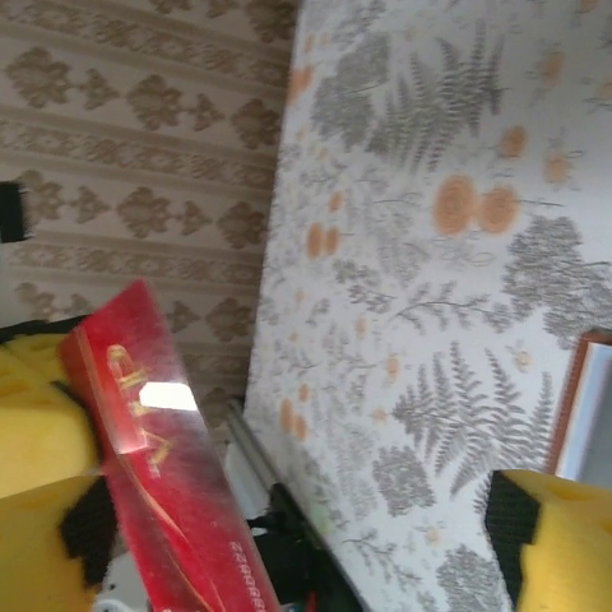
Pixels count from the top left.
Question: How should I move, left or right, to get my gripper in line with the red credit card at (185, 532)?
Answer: left

